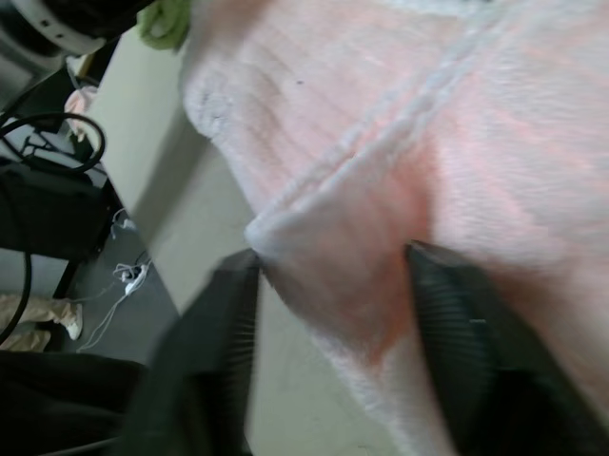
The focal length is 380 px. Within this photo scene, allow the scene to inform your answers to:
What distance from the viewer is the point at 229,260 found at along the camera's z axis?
3.32 inches

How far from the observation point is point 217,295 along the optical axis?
7.5cm

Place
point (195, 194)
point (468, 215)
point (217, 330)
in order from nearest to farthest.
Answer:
point (217, 330) < point (468, 215) < point (195, 194)

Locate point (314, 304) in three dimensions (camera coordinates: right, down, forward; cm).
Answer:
(0.3, 2.0, 9.8)

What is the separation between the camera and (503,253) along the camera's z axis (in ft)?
0.283

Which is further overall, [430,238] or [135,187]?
[135,187]

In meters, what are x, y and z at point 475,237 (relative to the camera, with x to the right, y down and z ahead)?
(0.042, 0.003, 0.090)

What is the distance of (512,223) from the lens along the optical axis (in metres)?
0.085

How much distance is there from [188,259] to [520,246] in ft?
0.667

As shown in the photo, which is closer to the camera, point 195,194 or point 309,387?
point 309,387

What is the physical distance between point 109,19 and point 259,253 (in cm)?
21.6

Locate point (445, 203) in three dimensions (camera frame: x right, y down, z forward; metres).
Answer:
(0.037, -0.006, 0.096)

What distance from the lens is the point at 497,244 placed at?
8.7 centimetres

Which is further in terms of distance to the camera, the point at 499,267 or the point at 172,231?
the point at 172,231

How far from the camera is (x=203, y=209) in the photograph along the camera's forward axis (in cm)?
24.5

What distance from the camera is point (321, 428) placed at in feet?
0.437

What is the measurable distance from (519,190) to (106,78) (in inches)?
22.74

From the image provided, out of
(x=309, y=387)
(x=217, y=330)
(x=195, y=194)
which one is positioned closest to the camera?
(x=217, y=330)

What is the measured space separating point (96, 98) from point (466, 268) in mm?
585

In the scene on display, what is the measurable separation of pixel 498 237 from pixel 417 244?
1.9 cm

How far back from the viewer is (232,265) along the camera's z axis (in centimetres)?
8.5

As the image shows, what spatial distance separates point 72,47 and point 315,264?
0.778 ft

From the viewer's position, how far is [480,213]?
91mm
